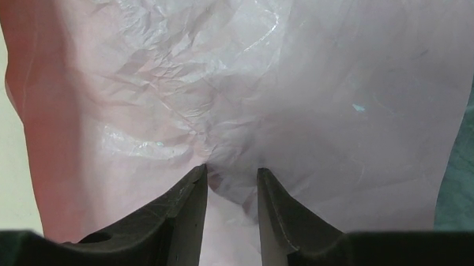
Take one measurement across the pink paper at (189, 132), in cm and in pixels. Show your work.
Actual size ≈ 18.3 cm
Opposite edges: (25, 132), (456, 132)
Size in pixels = 456 − 25 = 431 px
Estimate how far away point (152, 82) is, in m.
0.136
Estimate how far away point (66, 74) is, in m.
0.143
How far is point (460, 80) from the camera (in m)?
0.119
